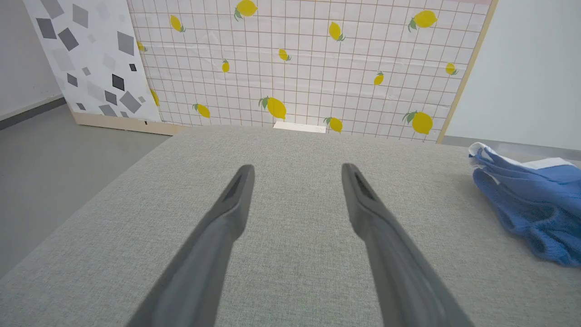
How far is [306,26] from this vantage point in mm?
763

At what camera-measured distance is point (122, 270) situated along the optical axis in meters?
0.199

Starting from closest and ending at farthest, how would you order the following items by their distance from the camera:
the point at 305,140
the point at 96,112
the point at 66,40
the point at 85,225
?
the point at 85,225, the point at 305,140, the point at 66,40, the point at 96,112

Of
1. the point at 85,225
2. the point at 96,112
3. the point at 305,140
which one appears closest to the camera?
the point at 85,225

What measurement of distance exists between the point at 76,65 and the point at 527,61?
1.949 metres

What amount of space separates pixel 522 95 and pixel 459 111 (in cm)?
24.7

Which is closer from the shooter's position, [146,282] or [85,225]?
[146,282]

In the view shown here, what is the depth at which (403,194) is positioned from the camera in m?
0.280

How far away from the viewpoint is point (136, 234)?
23.3 centimetres

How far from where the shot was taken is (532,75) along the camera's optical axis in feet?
2.764

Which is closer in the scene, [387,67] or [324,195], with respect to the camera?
[324,195]

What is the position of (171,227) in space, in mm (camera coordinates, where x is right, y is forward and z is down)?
(-129, 239, 80)

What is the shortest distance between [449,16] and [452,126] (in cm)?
52.2

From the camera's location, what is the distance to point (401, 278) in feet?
0.200

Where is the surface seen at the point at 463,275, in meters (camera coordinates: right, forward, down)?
(0.158, 0.192, 0.110)

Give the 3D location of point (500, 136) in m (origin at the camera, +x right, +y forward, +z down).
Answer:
(0.991, 0.998, -0.083)

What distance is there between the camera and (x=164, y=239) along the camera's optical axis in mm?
226

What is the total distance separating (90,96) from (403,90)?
1459 mm

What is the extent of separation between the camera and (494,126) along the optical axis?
38.53 inches

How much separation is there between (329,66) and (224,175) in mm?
665

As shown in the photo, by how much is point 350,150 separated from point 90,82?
4.259 feet

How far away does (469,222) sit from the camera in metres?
0.242

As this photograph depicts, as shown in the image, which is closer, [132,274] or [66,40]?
[132,274]
